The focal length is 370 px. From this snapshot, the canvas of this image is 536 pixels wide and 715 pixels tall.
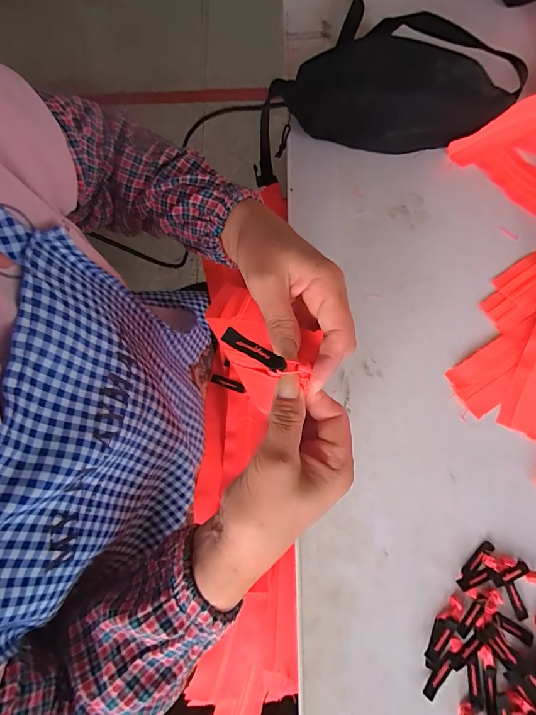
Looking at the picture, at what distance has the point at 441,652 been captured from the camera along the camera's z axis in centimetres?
37.3

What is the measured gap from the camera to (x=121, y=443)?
264mm

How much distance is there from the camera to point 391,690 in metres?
0.374

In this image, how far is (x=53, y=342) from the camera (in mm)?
232

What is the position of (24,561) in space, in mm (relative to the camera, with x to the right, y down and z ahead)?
(-137, 115, 210)

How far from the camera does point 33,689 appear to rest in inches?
9.12

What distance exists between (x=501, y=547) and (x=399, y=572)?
113mm

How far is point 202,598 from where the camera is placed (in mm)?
237

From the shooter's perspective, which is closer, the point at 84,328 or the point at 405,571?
the point at 84,328

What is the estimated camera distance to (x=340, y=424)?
0.246m

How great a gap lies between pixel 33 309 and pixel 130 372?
7.7cm

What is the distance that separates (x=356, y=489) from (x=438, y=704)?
0.211 meters

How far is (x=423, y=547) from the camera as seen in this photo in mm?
407

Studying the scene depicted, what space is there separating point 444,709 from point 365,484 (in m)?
0.218

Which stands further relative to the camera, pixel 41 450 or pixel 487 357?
pixel 487 357

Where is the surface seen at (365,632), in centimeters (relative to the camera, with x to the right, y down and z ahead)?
(10.1, 28.6, 38.8)

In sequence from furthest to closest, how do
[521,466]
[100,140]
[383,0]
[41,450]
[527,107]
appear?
[383,0] → [527,107] → [521,466] → [100,140] → [41,450]

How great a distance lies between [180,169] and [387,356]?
0.309 meters

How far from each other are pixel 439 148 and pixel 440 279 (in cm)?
19.3

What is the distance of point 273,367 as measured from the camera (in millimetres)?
239

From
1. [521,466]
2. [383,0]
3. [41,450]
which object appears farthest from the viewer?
[383,0]

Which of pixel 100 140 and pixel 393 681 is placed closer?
pixel 100 140

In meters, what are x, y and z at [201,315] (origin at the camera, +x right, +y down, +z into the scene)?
(-0.087, -0.054, 0.485)
